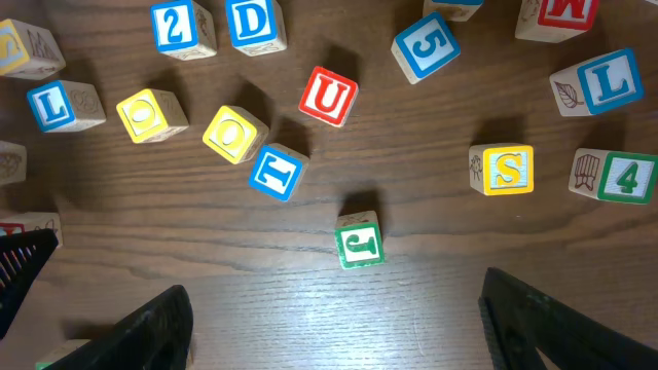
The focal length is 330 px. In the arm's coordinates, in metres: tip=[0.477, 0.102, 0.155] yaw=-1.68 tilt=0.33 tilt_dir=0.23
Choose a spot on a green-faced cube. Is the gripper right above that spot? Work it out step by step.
Green-faced cube: pixel (357, 226)
Where the gripper would land: (350, 205)
Error right in the image ~ 0.006 m
Error up in the image ~ -0.009 m
Image right, in the arm's axes = (cos(yaw), sin(yaw)) = (cos(-1.68), sin(-1.68)) = (-0.109, -0.994)
Image up, in the arm's axes = (-sin(yaw), cos(yaw)) = (0.994, -0.109)
Move = error right * image right + error up * image up = 0.006 * (-0.109, -0.994) + (-0.009) * (0.994, -0.109) = (-0.010, -0.005) m
Target = tip + move = (0.477, 0.102) + (-0.010, -0.005) = (0.467, 0.097) m
Length of the move = sqrt((-0.010)**2 + (-0.005)**2) = 0.011 m
Lined up (within 0.02 m)? 0.011 < 0.02, so yes
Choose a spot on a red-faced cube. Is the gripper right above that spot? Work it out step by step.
Red-faced cube: pixel (332, 90)
Where the gripper would land: (350, 205)
Error right in the image ~ -0.012 m
Error up in the image ~ 0.079 m
Image right, in the arm's axes = (cos(yaw), sin(yaw)) = (cos(-1.68), sin(-1.68)) = (-0.109, -0.994)
Image up, in the arm's axes = (-sin(yaw), cos(yaw)) = (0.994, -0.109)
Move = error right * image right + error up * image up = -0.012 * (-0.109, -0.994) + 0.079 * (0.994, -0.109) = (0.080, 0.003) m
Target = tip + move = (0.477, 0.102) + (0.080, 0.003) = (0.557, 0.105) m
Length of the move = sqrt(0.080**2 + 0.003**2) = 0.080 m
Lined up (within 0.02 m)? 0.080 >= 0.02, so no
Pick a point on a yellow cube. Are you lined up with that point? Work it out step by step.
Yellow cube: pixel (151, 114)
Where the gripper would land: (350, 205)
Error right in the image ~ -0.136 m
Error up in the image ~ 0.065 m
Image right, in the arm's axes = (cos(yaw), sin(yaw)) = (cos(-1.68), sin(-1.68)) = (-0.109, -0.994)
Image up, in the arm's axes = (-sin(yaw), cos(yaw)) = (0.994, -0.109)
Move = error right * image right + error up * image up = -0.136 * (-0.109, -0.994) + 0.065 * (0.994, -0.109) = (0.079, 0.128) m
Target = tip + move = (0.477, 0.102) + (0.079, 0.128) = (0.556, 0.230) m
Length of the move = sqrt(0.079**2 + 0.128**2) = 0.150 m
Lined up (within 0.02 m)? 0.150 >= 0.02, so no
